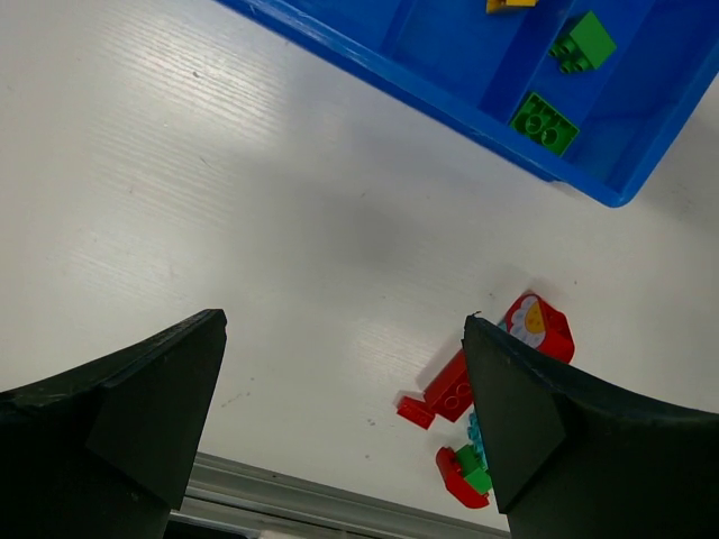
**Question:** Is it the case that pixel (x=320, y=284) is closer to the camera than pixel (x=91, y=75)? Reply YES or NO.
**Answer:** NO

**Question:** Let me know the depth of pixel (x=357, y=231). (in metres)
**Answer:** 0.344 metres

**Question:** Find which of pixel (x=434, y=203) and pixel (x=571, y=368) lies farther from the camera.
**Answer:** Pixel (x=434, y=203)

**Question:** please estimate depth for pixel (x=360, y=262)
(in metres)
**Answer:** 0.353 metres

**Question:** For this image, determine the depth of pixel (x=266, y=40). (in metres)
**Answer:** 0.290 metres

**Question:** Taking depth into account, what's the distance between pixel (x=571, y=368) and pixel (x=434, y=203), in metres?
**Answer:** 0.263 metres

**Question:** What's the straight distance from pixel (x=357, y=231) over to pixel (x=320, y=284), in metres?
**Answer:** 0.052 metres

